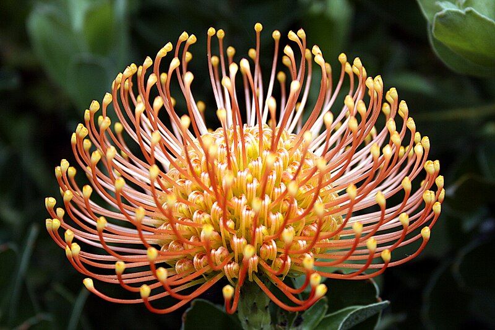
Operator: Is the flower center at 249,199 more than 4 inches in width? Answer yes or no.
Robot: No
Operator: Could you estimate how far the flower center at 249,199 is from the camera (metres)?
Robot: 0.235
